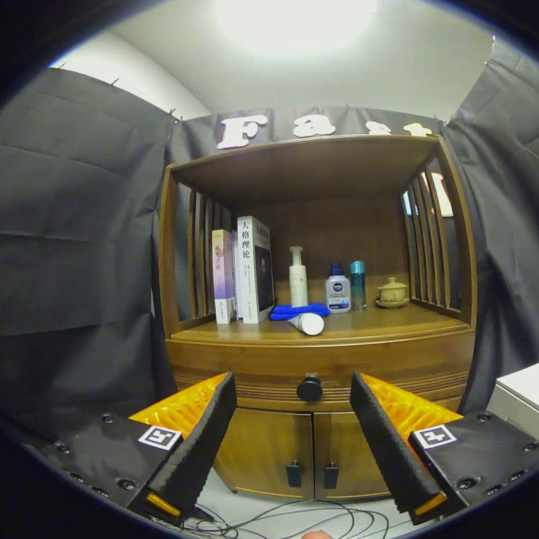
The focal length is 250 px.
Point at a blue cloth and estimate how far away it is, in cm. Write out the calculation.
Pixel: (284, 311)
Endpoints: (271, 313), (328, 309)
Span in the image = √((328 − 271)² + (313 − 309)²) = 57 px
Real span ≈ 13.4 cm
Depth = focal length × real span ÷ span in the image = 250 × 13.4 ÷ 57 = 58.8 cm
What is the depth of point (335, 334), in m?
0.394
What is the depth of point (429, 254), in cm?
51.4
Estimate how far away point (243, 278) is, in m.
0.534
